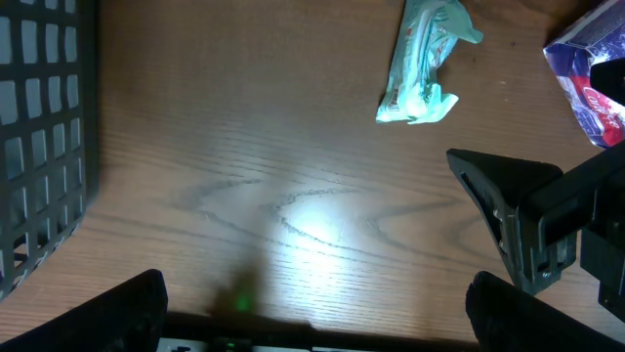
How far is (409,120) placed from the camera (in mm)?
293

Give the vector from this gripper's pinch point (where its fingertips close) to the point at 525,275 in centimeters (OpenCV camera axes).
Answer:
(9.1, 0.8, 3.8)

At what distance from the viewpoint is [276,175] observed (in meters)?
0.341

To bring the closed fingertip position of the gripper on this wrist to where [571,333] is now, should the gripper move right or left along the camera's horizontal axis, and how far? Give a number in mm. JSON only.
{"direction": "right", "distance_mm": 50}

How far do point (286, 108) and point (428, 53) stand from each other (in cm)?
13.9

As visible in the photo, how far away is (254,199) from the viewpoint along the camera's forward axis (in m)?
0.350

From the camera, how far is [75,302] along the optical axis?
0.397 m

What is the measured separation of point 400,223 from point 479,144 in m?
0.119

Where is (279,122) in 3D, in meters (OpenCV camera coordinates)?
(-0.036, -0.055, 0.322)

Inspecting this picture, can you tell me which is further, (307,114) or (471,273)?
(471,273)

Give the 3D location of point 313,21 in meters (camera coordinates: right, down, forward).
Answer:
(-0.001, -0.143, 0.291)

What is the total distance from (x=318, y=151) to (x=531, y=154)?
22.6cm

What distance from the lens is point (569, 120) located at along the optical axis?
0.321 meters

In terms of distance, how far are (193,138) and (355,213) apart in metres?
0.191

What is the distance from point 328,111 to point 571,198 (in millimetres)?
232

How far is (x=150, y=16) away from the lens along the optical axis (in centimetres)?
28.9

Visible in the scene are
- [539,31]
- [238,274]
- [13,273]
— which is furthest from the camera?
[238,274]

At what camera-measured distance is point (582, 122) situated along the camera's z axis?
31.3 cm

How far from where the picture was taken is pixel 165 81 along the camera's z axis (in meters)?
0.309

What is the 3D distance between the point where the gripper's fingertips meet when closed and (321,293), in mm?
318

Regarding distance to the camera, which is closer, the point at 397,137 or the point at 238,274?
the point at 397,137

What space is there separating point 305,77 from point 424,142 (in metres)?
0.138

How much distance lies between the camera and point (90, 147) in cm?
31.0

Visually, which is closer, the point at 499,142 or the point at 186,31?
the point at 186,31

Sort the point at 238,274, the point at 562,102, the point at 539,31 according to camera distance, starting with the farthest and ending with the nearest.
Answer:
the point at 238,274
the point at 562,102
the point at 539,31

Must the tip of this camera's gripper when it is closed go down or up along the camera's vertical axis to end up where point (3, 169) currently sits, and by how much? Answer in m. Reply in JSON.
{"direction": "up", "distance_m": 0.038}

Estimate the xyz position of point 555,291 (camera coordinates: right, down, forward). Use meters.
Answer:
(0.301, 0.144, 0.394)
